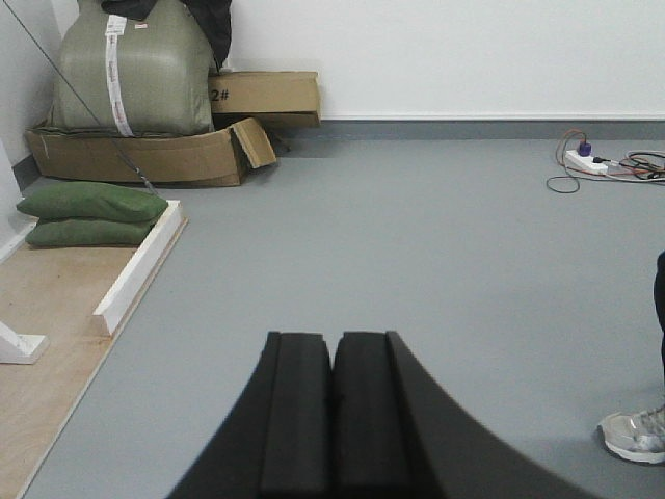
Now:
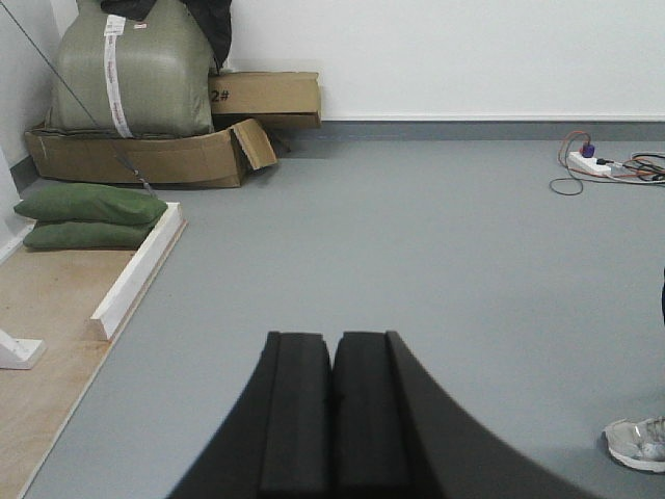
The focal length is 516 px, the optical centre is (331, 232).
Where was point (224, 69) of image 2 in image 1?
[224, 68]
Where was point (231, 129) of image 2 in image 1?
[230, 128]
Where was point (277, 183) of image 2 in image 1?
[277, 182]
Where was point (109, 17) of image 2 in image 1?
[110, 17]
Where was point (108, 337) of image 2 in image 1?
[110, 332]
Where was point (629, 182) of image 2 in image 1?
[625, 180]
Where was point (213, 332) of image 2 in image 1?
[214, 327]
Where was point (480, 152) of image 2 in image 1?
[478, 151]
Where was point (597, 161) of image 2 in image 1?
[594, 160]
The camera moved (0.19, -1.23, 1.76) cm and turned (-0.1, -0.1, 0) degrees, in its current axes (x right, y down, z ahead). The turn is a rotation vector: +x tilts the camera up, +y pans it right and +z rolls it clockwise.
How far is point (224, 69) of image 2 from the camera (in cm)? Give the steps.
Match in image 1: (224, 68)
Lens distortion: small
With the camera's turn undone = (224, 68) rotated by (0.1, 0.1, 0) degrees = (225, 67)
Disparity in y = 67 − 69 = -2 px, too small to triangulate
Depth by eye ≈ 253.4 cm
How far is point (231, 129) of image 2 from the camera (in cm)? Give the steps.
Match in image 1: (230, 128)
Lens distortion: small
With the camera's turn undone = (230, 128) rotated by (0.1, 0.1, 0) degrees = (231, 127)
Disparity in y = 127 − 129 = -2 px, too small to triangulate
Depth by eye ≈ 214.4 cm
